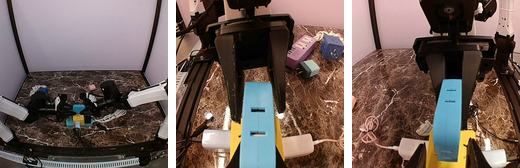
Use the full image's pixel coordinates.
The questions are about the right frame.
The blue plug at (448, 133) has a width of 1.6 centimetres.
